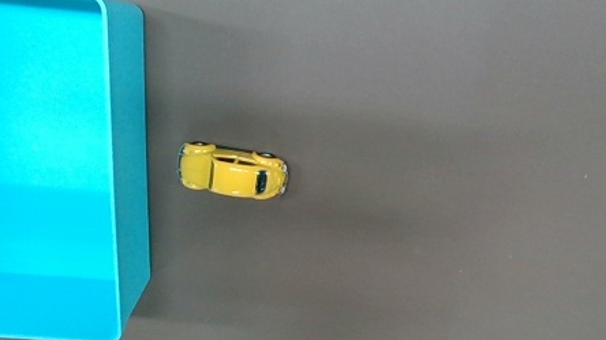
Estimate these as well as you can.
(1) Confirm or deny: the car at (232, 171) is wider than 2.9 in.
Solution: No.
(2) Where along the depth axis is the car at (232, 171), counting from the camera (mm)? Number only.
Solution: 523
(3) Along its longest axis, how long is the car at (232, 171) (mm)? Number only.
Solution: 109
